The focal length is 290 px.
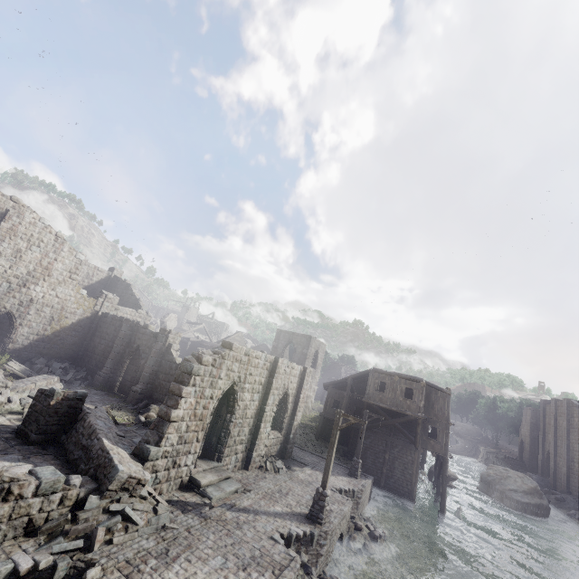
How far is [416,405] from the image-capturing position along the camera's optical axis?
2509 centimetres

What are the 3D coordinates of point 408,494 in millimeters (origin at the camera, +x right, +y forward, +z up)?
(10126, 24641, -17441)

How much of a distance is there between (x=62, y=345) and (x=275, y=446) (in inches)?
819

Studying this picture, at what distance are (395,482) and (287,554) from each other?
19392 mm

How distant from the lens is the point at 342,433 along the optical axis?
115ft

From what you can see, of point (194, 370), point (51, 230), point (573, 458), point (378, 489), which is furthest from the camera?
point (573, 458)

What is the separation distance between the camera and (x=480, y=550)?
20281 millimetres

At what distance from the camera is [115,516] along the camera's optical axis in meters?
8.79

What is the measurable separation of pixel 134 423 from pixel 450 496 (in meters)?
33.2

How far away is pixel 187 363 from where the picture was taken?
12.6 metres

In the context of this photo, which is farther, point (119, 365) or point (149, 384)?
point (119, 365)

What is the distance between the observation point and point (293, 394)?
2186 cm

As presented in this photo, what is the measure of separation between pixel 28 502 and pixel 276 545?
7904 millimetres

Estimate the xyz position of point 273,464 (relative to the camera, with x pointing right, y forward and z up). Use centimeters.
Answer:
(-100, 1820, -1101)

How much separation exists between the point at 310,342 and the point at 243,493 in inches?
1085

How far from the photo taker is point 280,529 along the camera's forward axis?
37.7 feet

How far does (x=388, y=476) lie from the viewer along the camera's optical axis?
25.6 m

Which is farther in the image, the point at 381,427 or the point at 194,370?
the point at 381,427

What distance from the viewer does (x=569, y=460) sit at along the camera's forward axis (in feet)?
130

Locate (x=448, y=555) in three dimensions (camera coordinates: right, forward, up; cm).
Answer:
(984, 1794, -1651)

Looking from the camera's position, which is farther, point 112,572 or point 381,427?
point 381,427

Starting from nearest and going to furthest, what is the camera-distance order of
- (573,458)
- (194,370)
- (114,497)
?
(114,497) → (194,370) → (573,458)

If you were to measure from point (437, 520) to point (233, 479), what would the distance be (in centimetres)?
1897
